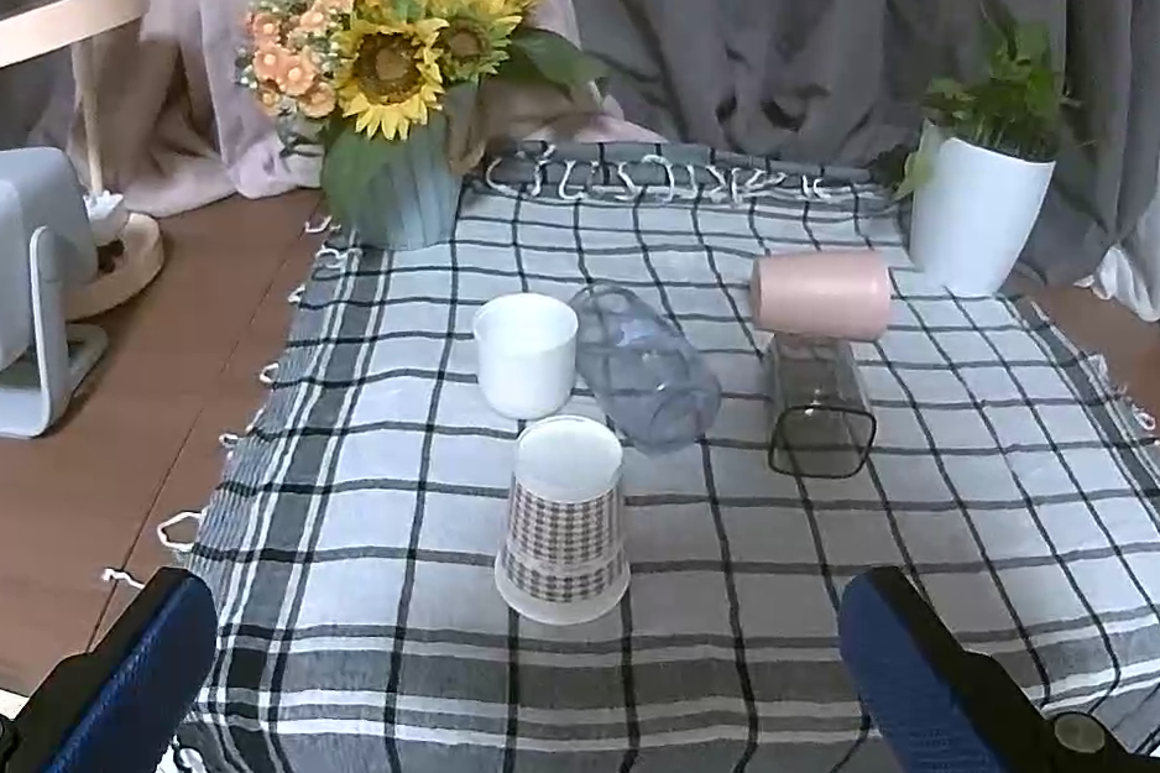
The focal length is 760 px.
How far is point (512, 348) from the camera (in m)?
0.513
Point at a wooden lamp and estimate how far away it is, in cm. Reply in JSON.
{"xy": [58, 25], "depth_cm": 47.6}
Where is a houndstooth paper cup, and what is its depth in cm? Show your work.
Location: (564, 521)
Edges: (506, 520), (623, 520)
Size in the image = 623 − 506 = 117 px
Real size ≈ 5.7 cm
Depth = focal length × real size / size in the image = 760 × 5.7 / 117 = 37.0 cm
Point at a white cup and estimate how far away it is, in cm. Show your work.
Location: (527, 354)
Edges: (476, 359), (575, 359)
Size in the image = 575 − 476 = 99 px
Real size ≈ 6.4 cm
Depth = focal length × real size / size in the image = 760 × 6.4 / 99 = 49.1 cm
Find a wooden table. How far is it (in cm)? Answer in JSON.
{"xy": [17, 508], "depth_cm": 43.3}
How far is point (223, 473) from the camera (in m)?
0.472
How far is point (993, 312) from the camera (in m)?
0.636
